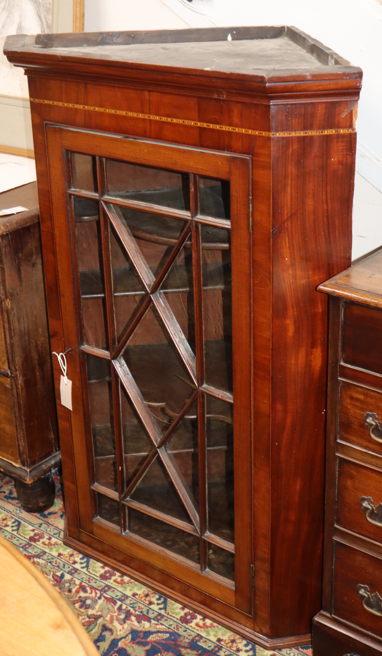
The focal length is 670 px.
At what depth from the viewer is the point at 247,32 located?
170 cm

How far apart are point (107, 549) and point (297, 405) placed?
2.84ft

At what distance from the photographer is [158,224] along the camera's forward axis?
1535 mm

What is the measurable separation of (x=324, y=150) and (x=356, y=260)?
64 cm

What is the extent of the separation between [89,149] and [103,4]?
2.46 ft

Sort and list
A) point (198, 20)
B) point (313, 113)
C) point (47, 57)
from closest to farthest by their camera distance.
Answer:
point (313, 113), point (47, 57), point (198, 20)

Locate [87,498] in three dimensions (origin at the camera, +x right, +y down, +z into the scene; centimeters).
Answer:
(-31, 50, 198)

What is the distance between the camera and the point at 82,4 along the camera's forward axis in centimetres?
205

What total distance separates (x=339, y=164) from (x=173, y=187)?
0.36 metres

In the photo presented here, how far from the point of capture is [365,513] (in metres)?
1.47

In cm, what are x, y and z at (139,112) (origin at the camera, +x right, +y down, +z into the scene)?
(-11, -46, 144)

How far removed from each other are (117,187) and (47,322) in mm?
683

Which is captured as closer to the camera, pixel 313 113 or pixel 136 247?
pixel 313 113

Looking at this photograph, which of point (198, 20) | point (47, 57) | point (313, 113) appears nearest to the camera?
point (313, 113)

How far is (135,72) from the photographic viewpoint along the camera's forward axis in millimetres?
1372

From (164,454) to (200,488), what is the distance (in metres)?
0.13

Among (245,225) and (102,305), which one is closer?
(245,225)

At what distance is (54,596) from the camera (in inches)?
32.9

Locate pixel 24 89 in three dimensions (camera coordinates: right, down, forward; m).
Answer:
(-0.58, -0.83, 2.33)

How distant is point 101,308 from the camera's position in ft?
5.73

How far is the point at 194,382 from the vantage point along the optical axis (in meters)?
1.61

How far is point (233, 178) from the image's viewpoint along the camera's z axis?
1.34 metres

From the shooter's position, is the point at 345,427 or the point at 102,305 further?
the point at 102,305
